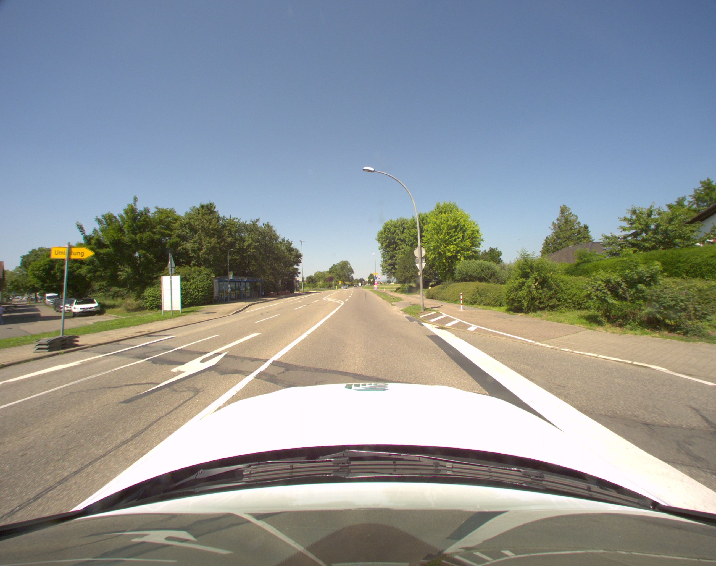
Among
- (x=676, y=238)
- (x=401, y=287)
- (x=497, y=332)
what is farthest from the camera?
(x=401, y=287)

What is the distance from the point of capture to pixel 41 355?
6.85m

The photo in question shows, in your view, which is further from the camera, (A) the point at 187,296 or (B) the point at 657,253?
(A) the point at 187,296

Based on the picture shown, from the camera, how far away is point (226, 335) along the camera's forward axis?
865 cm

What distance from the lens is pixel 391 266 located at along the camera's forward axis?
170ft

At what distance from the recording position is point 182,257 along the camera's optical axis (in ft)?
83.4

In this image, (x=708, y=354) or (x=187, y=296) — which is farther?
(x=187, y=296)

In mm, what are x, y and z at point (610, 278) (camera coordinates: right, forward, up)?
(7778, 8409, 90)

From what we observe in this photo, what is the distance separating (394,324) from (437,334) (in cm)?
246

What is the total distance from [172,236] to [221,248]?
4.14 metres

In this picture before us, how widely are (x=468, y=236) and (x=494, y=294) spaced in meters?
21.5

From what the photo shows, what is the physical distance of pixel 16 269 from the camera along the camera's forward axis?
73513 millimetres

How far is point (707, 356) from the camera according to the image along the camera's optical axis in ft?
16.4

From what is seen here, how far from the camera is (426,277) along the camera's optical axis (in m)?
42.6

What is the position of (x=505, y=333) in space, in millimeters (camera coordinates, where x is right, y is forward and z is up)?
(4127, 7746, -1489)

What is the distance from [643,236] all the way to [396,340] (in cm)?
1896

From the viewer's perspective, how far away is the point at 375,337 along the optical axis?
7693 mm

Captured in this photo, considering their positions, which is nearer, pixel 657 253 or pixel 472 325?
pixel 472 325

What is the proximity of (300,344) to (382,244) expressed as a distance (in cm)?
4716

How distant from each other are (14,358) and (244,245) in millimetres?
28067

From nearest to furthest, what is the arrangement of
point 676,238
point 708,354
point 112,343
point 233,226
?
point 708,354
point 112,343
point 676,238
point 233,226

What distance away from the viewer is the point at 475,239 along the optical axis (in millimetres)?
36110

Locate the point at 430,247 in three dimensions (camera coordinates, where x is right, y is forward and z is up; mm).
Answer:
(9151, 36224, 4539)
